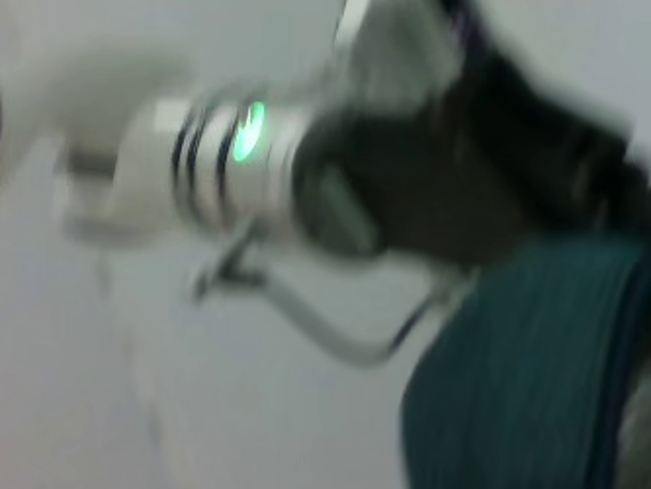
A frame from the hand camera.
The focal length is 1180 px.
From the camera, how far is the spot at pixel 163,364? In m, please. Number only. 1.32
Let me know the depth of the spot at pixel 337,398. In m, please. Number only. 1.32
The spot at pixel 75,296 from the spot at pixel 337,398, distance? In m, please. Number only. 0.31
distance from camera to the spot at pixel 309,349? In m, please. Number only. 1.32
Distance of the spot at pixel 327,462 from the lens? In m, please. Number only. 1.33
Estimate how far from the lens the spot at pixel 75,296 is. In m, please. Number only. 1.31
